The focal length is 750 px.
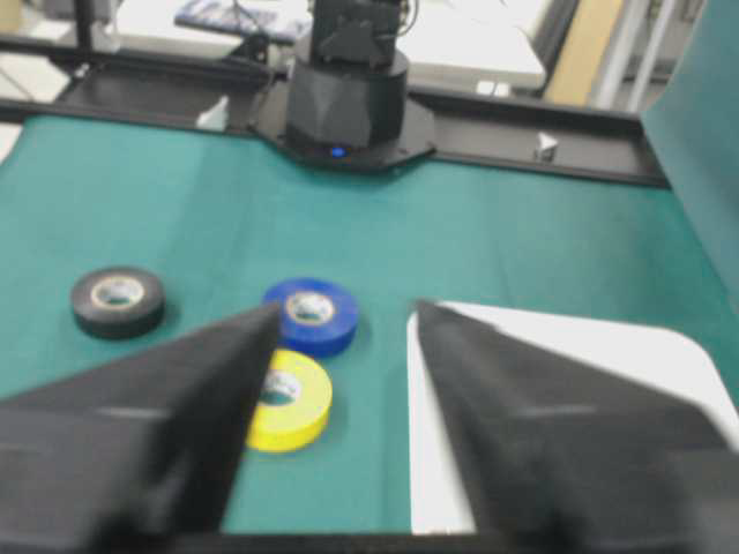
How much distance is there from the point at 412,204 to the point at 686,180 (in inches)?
11.43

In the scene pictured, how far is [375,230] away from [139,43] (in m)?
0.598

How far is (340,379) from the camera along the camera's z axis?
0.525 metres

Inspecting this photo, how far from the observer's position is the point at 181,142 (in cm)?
75.1

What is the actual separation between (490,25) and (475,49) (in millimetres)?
135

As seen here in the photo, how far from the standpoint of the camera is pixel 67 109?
0.765 meters

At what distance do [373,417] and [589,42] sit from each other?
222.6cm

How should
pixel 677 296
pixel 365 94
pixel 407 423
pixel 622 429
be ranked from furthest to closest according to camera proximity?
pixel 365 94, pixel 677 296, pixel 407 423, pixel 622 429

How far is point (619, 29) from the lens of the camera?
7.812 ft

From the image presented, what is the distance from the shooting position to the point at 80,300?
1.734 ft

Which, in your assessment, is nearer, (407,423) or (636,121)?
(407,423)

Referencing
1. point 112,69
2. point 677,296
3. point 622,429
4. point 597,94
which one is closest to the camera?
point 622,429

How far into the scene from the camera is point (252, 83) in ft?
2.891

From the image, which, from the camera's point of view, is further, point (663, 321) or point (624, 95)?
point (624, 95)

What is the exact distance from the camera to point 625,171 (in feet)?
2.704

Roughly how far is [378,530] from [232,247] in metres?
0.285

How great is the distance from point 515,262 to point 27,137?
0.477 m

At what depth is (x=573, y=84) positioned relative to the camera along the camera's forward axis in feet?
8.177

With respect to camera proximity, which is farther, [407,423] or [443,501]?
[407,423]

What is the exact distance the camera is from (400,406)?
0.512m

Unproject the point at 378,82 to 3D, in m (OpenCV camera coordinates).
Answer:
(0.013, -0.193, 0.711)

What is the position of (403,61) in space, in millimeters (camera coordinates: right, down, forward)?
(39, -225, 750)

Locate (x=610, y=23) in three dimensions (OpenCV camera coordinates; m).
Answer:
(0.778, -0.832, 2.375)
